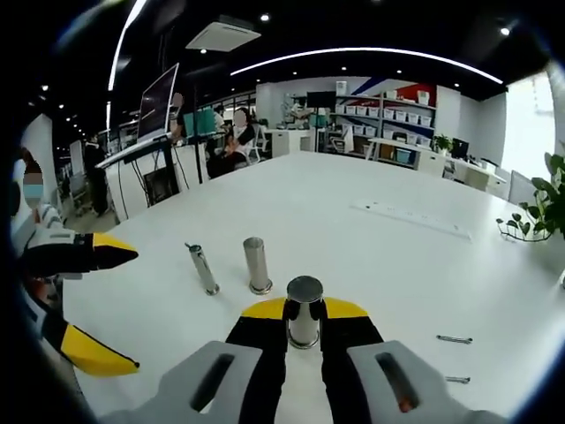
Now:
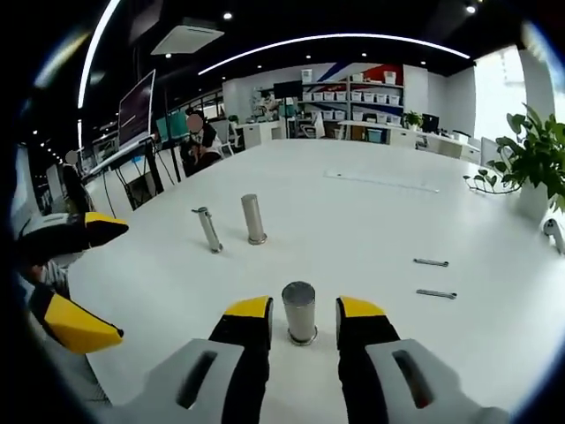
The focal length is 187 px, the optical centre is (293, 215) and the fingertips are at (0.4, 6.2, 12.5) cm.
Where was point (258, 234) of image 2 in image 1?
[261, 283]
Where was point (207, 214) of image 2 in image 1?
[200, 254]
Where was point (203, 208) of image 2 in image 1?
[197, 247]
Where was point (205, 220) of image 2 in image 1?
[198, 260]
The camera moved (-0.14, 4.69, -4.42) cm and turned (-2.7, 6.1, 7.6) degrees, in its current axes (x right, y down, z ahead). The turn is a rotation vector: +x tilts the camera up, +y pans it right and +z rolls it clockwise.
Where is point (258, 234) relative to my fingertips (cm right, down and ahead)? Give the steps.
In image 1: (261, 283)
Lens distortion: too large to triangulate
Depth by eye ≈ 23.8 cm
Right of the camera = (x - centre x) · depth / focal length = (258 - 293) · 23.8 / 187 = -4.5 cm
Down from the camera = (y - centre y) · depth / focal length = (234 - 215) · 23.8 / 187 = 2.4 cm
Offset = (right, down, depth) - fingertips = (-4.5, 2.4, 23.8) - (0.4, 6.2, 12.5) = (-4.9, -3.8, 11.3) cm
Would the fingertips close on that exact spot? no
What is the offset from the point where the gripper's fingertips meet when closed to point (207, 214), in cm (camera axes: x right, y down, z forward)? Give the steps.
In image 1: (200, 254)
Lens distortion: too large to triangulate
Depth by eye ≈ 20.6 cm
Right of the camera ≈ -10.3 cm
Down from the camera ≈ -0.2 cm
Offset = (right, down, depth) - fingertips = (-10.3, -0.2, 20.6) - (0.4, 6.2, 12.5) = (-10.7, -6.4, 8.1) cm
Would the fingertips close on that exact spot? no
